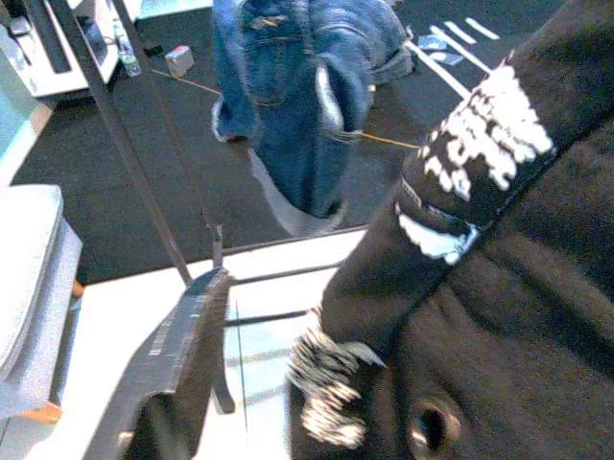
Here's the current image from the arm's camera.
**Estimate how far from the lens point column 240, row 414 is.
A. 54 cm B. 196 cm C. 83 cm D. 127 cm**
C

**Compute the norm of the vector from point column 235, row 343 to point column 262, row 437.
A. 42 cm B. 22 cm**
B

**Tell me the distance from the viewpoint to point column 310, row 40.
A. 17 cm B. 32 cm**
B

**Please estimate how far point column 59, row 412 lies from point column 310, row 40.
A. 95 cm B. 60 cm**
A

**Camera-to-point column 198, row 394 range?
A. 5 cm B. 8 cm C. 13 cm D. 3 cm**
B

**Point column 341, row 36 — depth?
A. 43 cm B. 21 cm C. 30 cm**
C

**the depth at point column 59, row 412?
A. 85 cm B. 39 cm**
A

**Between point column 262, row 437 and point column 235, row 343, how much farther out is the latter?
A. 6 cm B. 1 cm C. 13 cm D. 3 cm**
C

